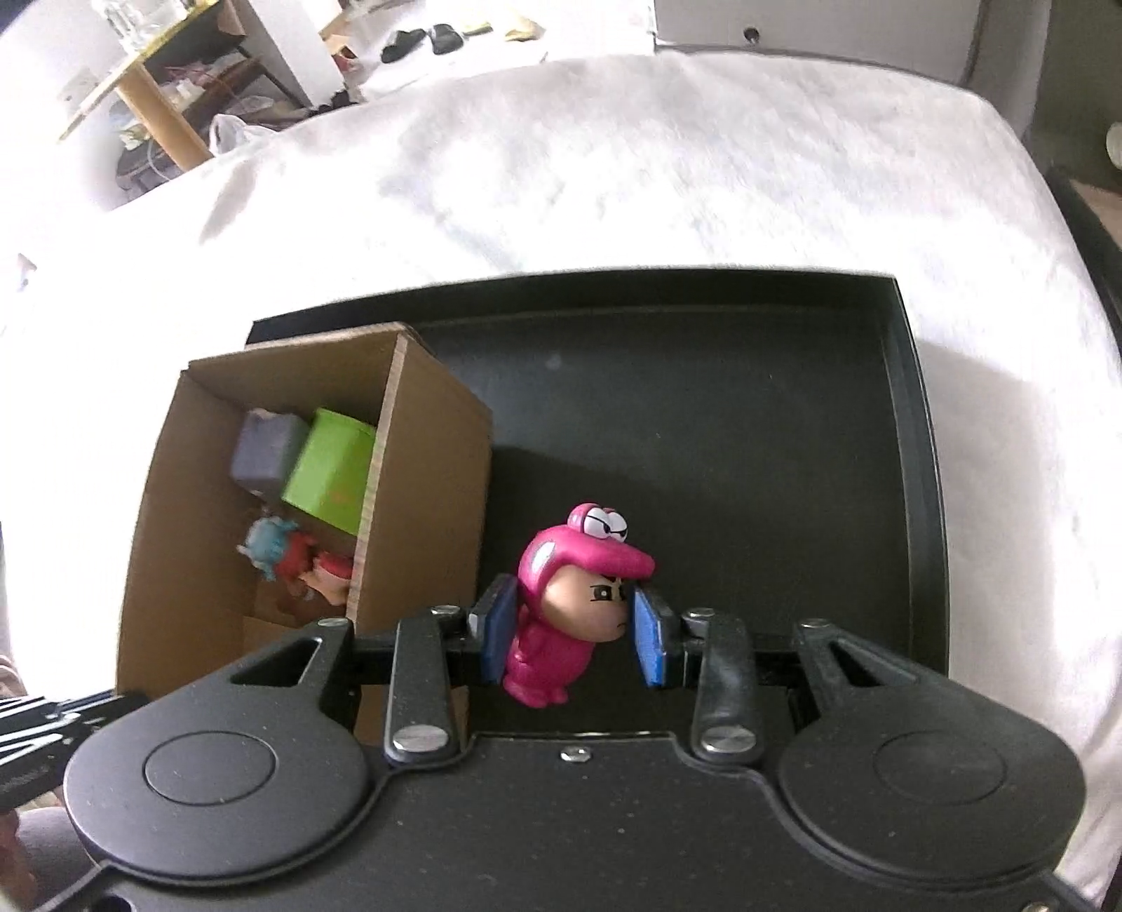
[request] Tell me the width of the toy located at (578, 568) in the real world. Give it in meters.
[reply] 0.030 meters wide.
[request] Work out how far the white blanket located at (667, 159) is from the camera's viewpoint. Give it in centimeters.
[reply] Estimated at 33.6 centimeters.
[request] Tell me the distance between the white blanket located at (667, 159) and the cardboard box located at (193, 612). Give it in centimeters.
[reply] Best guess: 42.2 centimeters.
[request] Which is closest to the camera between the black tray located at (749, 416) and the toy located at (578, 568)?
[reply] The toy.
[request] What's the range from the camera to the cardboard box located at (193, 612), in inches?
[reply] The camera is 8.3 inches from the cardboard box located at (193, 612).
